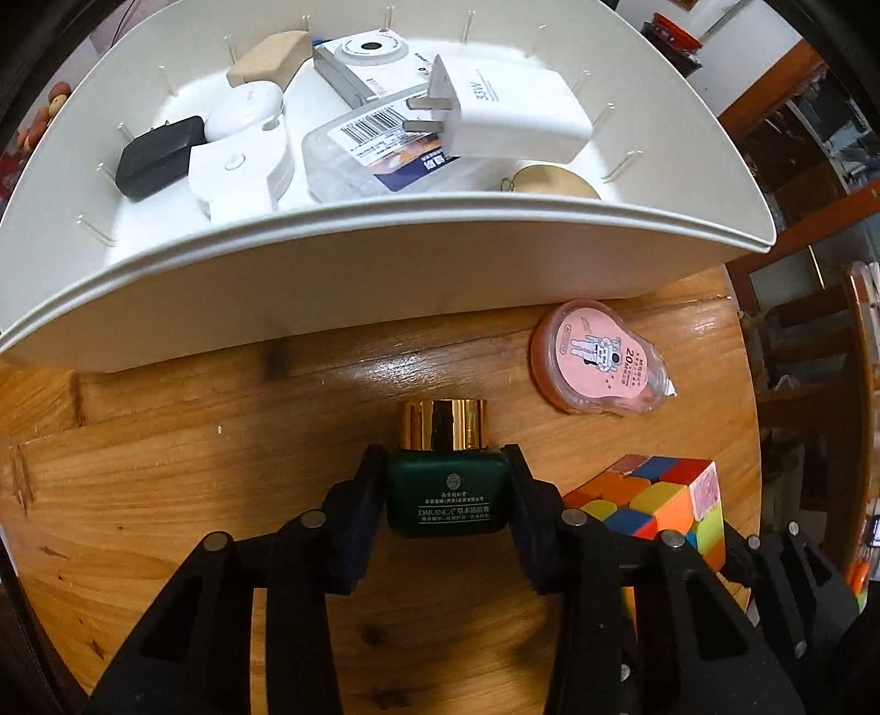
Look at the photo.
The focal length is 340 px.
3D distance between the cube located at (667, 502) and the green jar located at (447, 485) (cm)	7
